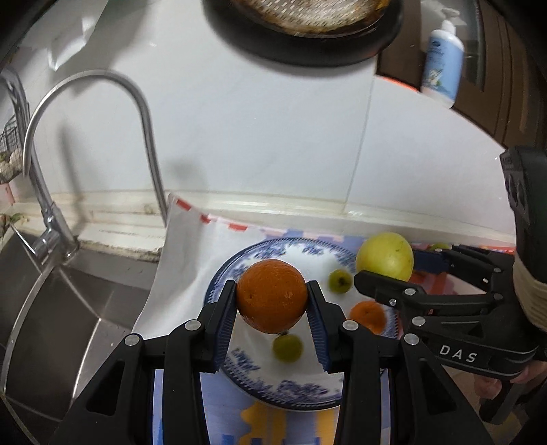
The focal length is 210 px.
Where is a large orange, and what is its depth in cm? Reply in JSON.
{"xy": [272, 292], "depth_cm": 10.2}
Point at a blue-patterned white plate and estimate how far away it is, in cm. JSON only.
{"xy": [301, 385], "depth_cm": 15.0}
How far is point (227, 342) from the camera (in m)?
0.085
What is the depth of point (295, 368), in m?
0.167
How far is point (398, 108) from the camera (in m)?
0.195
